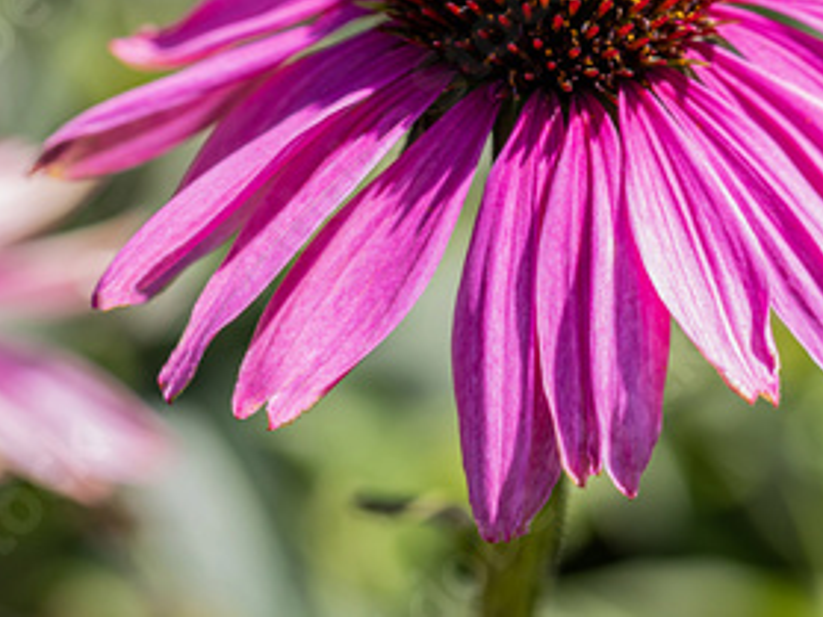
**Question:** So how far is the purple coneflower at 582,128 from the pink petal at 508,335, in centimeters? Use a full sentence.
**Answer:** The real-world distance between the purple coneflower at 582,128 and the pink petal at 508,335 is approximately 2.6cm.

